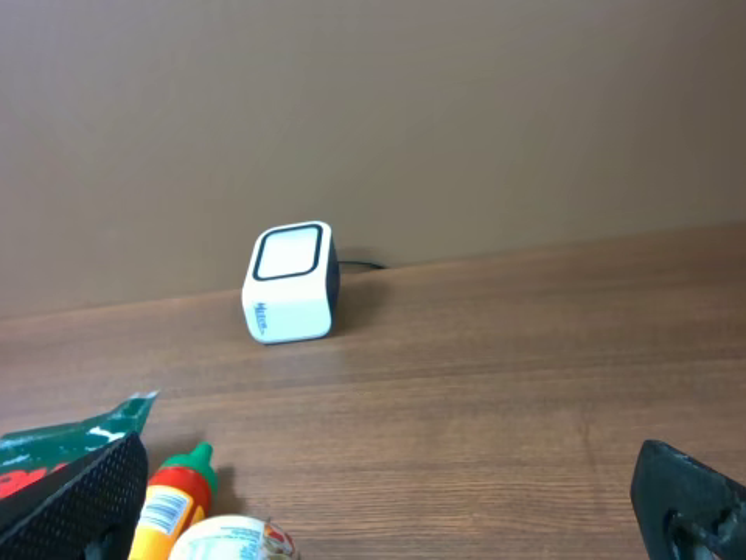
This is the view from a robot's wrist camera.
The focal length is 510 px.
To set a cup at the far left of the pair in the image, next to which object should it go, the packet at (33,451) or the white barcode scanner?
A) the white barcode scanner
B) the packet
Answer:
B
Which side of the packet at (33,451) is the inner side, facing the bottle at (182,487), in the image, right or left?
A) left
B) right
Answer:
B
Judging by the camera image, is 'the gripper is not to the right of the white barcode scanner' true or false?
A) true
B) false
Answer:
B
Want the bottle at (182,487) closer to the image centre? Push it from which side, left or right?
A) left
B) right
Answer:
A
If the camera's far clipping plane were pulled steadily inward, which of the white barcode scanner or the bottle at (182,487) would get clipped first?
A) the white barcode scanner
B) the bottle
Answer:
A
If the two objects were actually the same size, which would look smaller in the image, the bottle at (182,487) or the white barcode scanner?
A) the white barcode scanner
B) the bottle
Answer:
A
